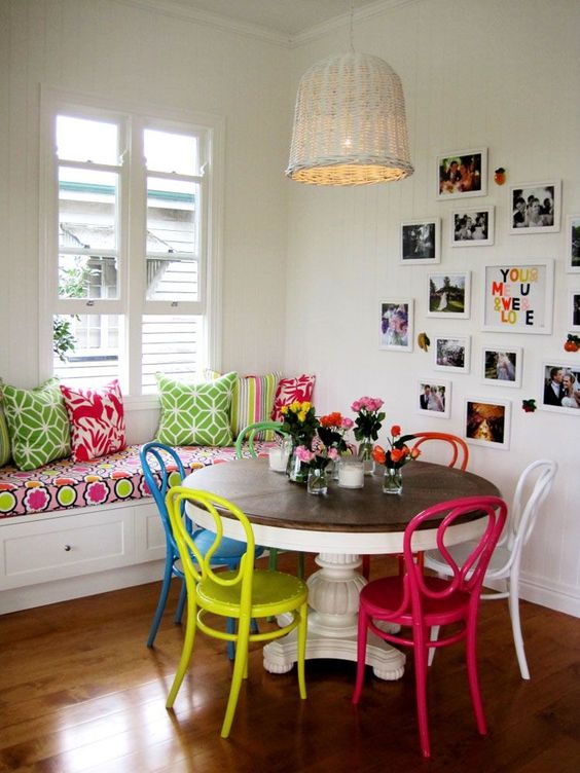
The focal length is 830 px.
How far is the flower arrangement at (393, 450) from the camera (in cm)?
309.0
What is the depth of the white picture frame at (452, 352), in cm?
430.1
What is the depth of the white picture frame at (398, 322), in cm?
459.8
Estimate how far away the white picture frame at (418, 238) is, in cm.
442.6
